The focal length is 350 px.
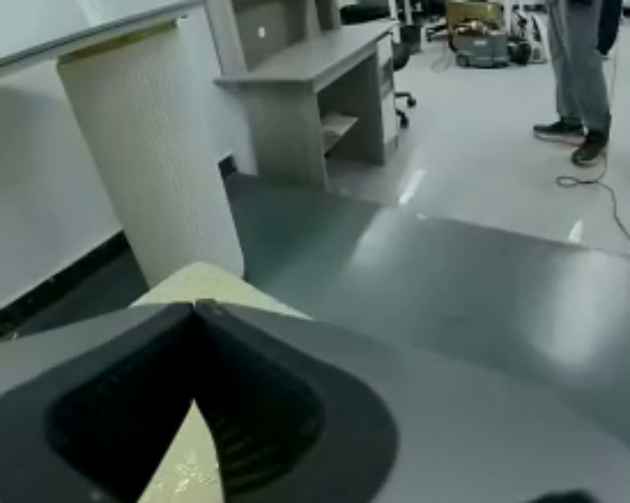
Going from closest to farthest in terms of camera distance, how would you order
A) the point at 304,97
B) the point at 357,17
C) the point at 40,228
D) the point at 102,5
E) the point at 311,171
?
1. the point at 102,5
2. the point at 40,228
3. the point at 304,97
4. the point at 311,171
5. the point at 357,17

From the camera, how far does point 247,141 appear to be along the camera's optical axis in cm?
148.1

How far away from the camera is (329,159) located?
79.47 inches

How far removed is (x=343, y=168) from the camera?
76.21 inches

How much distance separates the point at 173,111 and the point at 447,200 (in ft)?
4.49

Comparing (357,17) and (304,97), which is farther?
(357,17)

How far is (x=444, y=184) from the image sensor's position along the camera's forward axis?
5.693 ft

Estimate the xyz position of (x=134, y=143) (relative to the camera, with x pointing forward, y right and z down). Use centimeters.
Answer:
(58.3, -34.1, -19.7)

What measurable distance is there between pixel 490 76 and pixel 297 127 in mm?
2300

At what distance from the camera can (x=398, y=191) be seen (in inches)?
68.02

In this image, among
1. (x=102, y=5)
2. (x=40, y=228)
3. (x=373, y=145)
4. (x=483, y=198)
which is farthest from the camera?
(x=373, y=145)

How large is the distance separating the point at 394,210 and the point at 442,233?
17.8 cm

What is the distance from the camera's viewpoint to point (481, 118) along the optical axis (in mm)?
2183

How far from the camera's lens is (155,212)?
698mm

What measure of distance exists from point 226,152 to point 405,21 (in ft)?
11.26

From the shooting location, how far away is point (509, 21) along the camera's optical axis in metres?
2.67

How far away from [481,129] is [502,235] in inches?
51.73

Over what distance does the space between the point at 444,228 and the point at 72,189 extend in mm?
1147

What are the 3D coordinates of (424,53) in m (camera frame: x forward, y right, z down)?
(3.448, 1.294, -1.995)

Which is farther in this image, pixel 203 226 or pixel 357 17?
pixel 357 17

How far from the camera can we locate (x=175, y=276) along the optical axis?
0.46 m

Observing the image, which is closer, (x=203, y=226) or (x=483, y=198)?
(x=203, y=226)

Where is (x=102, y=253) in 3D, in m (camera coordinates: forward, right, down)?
(1.057, -0.705, 0.045)
